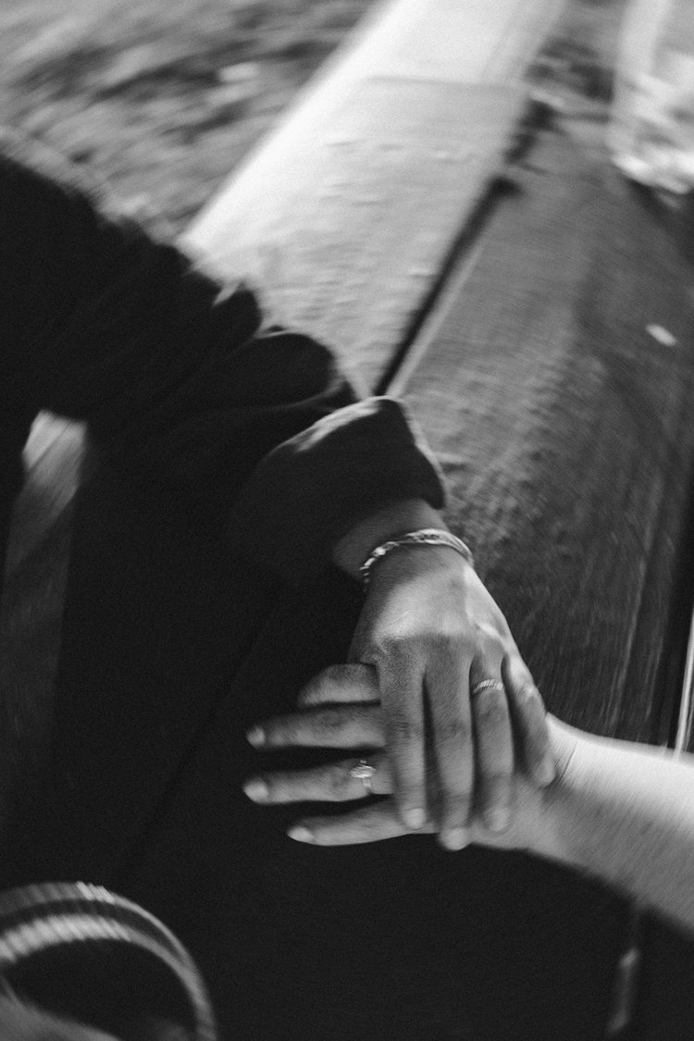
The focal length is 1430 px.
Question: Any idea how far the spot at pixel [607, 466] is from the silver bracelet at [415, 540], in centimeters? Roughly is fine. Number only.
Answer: 18

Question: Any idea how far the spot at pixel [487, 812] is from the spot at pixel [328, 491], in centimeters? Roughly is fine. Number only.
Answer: 19

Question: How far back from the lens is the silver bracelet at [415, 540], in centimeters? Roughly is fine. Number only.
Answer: 78

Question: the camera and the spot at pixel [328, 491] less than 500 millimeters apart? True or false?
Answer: False.

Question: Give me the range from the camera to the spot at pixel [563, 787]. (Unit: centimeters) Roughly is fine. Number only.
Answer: 75

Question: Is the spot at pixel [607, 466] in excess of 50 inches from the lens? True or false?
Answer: False.

